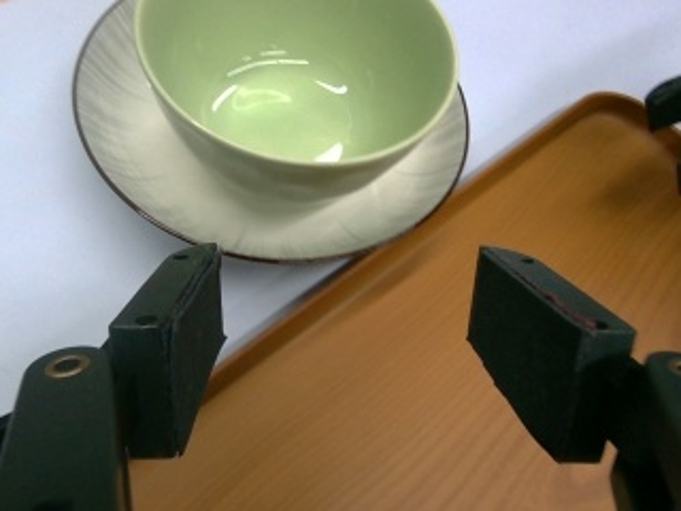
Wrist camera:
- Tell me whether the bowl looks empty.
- Yes, it looks empty.
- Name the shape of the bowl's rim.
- Round
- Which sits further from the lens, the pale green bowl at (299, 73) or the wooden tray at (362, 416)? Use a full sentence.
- Of the wooden tray at (362, 416) and the pale green bowl at (299, 73), the more remote from the camera is the pale green bowl.
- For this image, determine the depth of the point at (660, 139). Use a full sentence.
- In this image, the depth of the point at (660, 139) is roughly 289 millimeters.
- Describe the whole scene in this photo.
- A pale green bowl sits on a whitish plate with a dark rim, on a white surface. Next to it is a brown wooden tray with a raised edge. Dark gripper fingers reach in from the left and right sides.
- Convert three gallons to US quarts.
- 12 quarts
